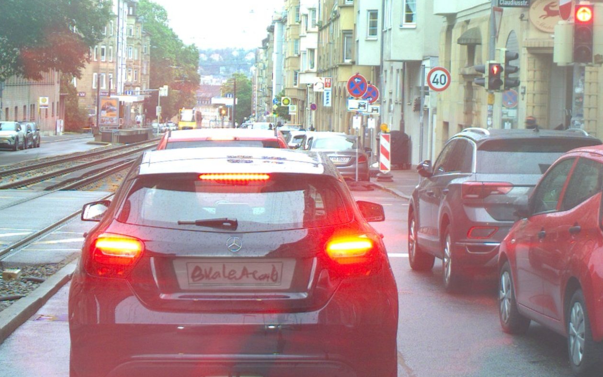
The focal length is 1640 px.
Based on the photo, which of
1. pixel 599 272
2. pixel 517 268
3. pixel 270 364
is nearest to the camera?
pixel 270 364

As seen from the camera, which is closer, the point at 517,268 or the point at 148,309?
the point at 148,309

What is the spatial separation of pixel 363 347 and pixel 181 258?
3.39ft

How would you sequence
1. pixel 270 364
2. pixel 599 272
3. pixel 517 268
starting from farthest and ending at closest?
1. pixel 517 268
2. pixel 599 272
3. pixel 270 364

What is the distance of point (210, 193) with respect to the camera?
8500 millimetres

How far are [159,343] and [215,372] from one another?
35 cm

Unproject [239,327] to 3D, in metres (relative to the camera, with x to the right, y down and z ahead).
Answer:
(-0.32, 0.71, 8.42)

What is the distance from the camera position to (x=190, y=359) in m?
8.31

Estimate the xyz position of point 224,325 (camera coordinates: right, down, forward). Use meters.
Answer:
(-0.40, 0.69, 8.40)

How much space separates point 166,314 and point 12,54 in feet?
237

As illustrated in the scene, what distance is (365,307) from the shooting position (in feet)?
27.8

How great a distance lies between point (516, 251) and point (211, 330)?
4689 mm

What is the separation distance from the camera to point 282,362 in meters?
8.38

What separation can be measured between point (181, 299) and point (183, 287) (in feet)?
0.25

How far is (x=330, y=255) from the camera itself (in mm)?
8470

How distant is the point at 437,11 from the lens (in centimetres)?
5764

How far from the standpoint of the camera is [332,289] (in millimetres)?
8467

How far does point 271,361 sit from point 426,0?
50561 mm

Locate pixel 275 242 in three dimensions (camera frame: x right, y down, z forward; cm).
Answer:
(-14, 28, 843)

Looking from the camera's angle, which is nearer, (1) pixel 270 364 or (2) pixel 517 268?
(1) pixel 270 364

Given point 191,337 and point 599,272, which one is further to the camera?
point 599,272

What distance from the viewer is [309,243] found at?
8.43m

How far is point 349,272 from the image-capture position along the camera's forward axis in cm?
840
